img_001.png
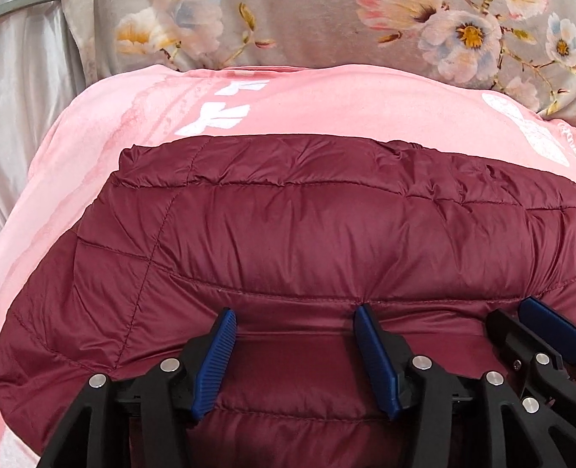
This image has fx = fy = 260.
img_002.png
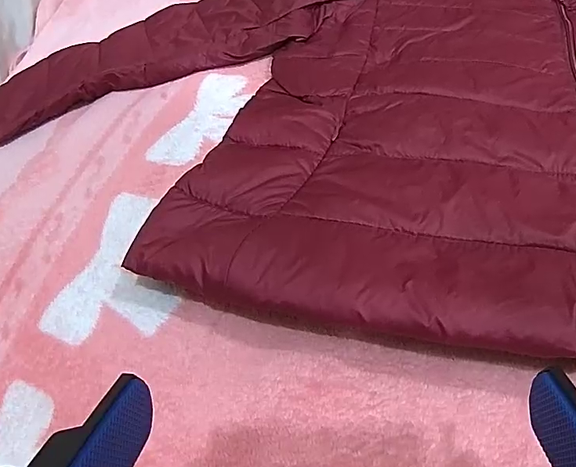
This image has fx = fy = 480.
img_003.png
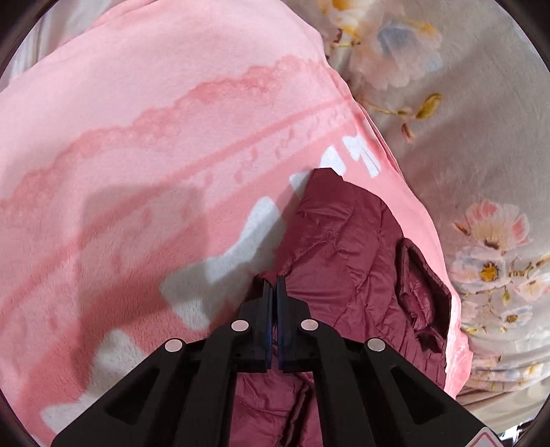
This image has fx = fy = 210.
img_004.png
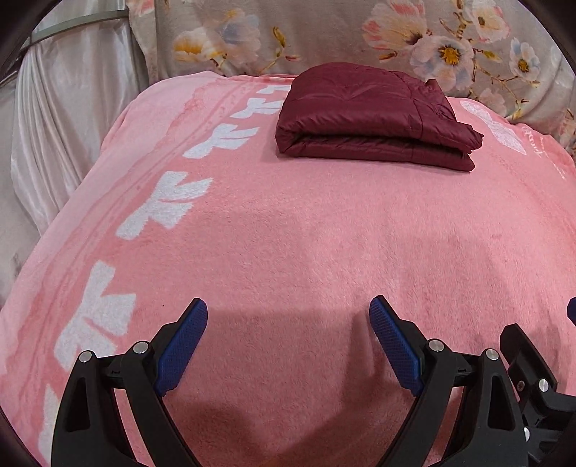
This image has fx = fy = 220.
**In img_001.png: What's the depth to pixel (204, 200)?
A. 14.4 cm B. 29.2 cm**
A

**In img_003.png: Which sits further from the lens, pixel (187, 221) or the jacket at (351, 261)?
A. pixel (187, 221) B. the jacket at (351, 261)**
B

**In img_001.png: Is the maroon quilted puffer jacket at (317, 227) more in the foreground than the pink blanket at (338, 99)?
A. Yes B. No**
A

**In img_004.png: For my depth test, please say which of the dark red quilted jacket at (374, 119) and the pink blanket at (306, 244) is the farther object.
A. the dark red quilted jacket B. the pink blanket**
A

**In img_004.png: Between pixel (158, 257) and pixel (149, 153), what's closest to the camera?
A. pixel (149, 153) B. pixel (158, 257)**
B

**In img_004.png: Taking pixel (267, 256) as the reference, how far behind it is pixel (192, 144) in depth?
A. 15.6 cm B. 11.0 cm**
A

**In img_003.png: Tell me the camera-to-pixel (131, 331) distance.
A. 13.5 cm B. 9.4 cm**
B

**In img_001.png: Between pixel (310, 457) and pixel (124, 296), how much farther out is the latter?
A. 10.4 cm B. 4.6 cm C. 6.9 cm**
B

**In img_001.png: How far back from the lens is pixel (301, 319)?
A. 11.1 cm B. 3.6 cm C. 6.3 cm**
A

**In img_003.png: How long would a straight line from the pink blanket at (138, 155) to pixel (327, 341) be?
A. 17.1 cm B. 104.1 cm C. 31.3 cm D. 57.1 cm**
A

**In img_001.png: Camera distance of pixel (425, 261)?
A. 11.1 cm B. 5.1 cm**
A

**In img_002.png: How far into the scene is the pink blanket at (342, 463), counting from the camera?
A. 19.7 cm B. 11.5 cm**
A

